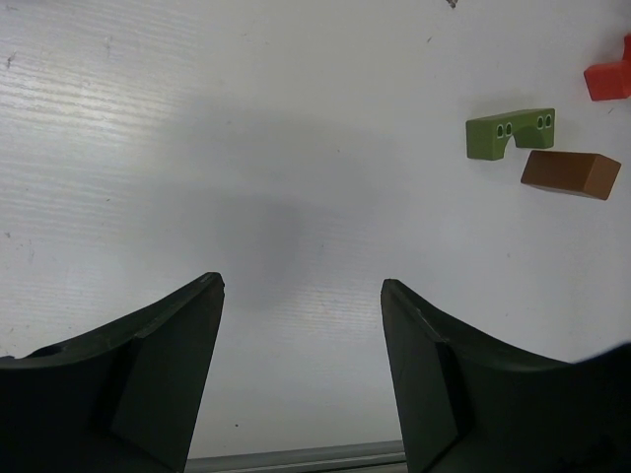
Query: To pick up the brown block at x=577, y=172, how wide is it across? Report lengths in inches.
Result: 1.2 in
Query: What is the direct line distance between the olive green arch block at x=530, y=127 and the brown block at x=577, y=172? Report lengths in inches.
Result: 1.9 in
